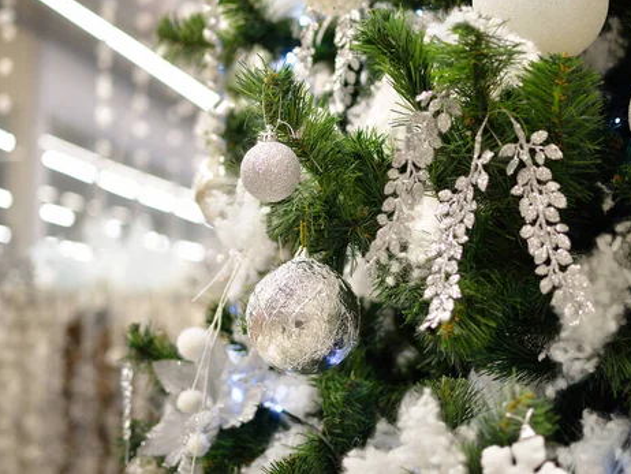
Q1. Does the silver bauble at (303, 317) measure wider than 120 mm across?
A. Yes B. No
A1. B. No

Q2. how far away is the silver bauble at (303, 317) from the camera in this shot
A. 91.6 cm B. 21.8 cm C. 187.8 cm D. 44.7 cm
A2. A. 91.6 cm

